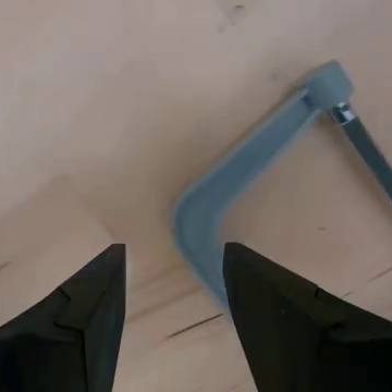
Sideways move to line up with the grey bar clamp at column 223, row 187, please. Report lengths in centimeters. Answer in JSON. Use signs: + is left. -> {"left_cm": -1.8}
How far must the end effector move forward until its tips are level with the grey bar clamp at column 223, row 187 (centimeters)? Answer in JSON. -> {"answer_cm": 2.3}
